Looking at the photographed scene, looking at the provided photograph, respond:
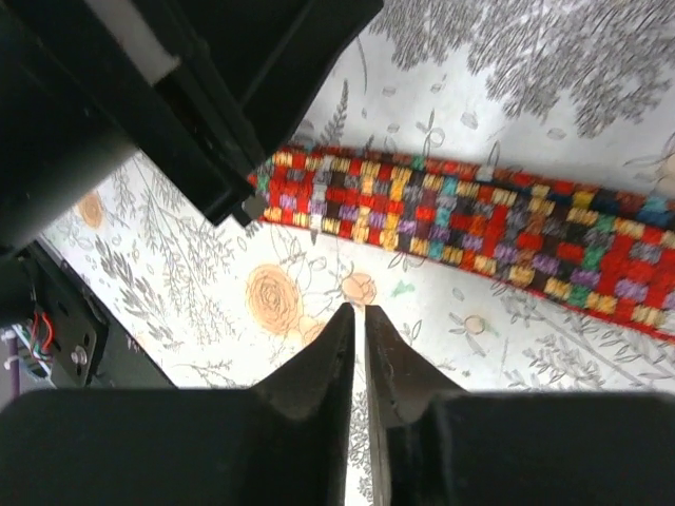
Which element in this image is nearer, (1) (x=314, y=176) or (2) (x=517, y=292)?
(2) (x=517, y=292)

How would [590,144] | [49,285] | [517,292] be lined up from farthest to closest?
[49,285]
[517,292]
[590,144]

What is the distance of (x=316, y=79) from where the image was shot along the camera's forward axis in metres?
0.155

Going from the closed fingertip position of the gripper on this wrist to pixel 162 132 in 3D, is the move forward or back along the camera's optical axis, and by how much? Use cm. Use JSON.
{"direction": "back", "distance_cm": 4.8}

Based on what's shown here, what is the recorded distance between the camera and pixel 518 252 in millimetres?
162

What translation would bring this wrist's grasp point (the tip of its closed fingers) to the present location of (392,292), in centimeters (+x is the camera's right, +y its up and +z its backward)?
(1.8, 0.2, -6.1)

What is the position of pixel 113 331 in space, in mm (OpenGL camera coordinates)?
(-168, -59, -350)

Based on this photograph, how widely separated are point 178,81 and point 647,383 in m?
0.179

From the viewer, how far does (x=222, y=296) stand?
275 millimetres

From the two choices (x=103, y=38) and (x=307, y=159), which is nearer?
(x=103, y=38)

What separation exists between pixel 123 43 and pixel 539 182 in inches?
5.39

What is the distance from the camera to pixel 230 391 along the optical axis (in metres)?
0.034

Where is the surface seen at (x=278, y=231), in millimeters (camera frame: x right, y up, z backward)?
(-30, 11, -241)

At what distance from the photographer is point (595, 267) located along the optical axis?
0.148 m

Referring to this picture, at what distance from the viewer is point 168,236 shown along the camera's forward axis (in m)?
0.294

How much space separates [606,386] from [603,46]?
12.1 cm

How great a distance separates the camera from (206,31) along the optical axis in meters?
0.121

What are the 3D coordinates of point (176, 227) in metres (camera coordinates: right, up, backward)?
(-0.099, 0.016, -0.287)

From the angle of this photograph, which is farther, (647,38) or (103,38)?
(647,38)

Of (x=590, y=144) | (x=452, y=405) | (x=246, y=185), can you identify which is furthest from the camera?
(x=590, y=144)

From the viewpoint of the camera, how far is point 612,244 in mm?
145

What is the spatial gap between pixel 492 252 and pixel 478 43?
7.9 cm

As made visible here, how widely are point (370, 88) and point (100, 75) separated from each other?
0.132 m

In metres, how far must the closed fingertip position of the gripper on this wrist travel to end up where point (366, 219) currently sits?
0.061

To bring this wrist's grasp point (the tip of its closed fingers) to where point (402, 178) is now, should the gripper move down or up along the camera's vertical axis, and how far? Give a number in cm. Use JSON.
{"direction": "up", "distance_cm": 5.0}

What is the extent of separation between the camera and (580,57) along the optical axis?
0.498ft

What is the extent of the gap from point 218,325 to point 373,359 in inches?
8.02
